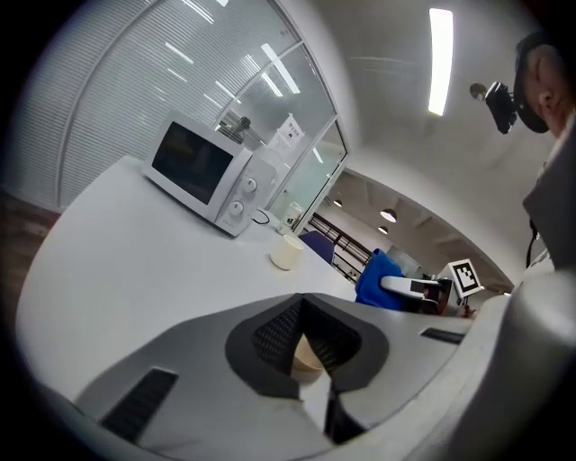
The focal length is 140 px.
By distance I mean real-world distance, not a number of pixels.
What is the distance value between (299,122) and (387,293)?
5.611ft

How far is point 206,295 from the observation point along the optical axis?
0.628 feet

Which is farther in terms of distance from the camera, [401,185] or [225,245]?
[401,185]

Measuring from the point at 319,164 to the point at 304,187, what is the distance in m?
0.465

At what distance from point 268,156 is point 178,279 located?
1450 mm

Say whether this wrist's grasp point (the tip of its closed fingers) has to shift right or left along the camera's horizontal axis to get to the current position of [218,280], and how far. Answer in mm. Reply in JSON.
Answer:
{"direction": "left", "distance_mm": 159}

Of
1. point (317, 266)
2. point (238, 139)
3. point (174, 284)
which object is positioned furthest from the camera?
point (238, 139)

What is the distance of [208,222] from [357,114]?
2.630 metres

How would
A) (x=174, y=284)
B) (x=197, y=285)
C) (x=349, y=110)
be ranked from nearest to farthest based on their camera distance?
(x=174, y=284) → (x=197, y=285) → (x=349, y=110)

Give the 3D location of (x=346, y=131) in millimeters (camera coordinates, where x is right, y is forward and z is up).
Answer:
(822, 1863, 1540)

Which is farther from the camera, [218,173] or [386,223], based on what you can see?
[386,223]

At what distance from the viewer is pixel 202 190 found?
33.8 cm

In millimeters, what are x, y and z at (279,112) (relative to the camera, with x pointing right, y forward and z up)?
(-154, 1100, 1120)

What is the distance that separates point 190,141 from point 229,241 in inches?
12.58

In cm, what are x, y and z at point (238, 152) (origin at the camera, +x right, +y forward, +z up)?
(-15.1, 32.5, 20.1)

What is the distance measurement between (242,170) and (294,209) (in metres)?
0.396

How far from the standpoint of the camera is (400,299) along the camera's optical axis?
0.577ft

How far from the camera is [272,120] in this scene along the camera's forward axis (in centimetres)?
111.0

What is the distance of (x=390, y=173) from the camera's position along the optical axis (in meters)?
2.051

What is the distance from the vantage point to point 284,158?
1.519m

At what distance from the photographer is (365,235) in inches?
170.19

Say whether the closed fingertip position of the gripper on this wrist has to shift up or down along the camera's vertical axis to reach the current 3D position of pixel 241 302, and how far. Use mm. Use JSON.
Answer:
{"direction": "down", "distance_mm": 89}

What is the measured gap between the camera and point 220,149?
1.040 ft

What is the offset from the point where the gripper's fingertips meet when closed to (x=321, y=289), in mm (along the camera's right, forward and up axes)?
(86, 343, -169)

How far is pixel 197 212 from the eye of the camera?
35.3 cm

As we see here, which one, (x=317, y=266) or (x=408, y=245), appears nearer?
(x=317, y=266)

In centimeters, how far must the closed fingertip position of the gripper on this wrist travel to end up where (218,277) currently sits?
21.5
